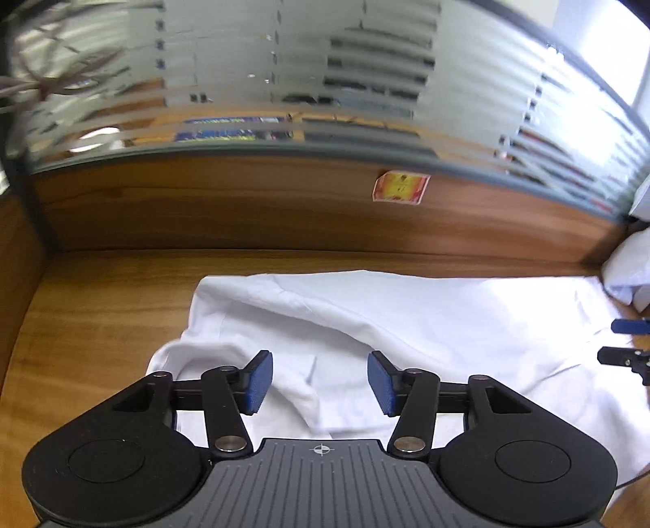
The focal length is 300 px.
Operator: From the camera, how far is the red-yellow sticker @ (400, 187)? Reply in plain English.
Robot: Roughly 29 cm.
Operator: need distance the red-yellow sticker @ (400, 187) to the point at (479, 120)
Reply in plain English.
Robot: Looks like 11 cm.
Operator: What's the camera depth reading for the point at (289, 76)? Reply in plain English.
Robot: 21 cm from the camera.
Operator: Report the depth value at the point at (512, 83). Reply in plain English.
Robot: 22 cm.
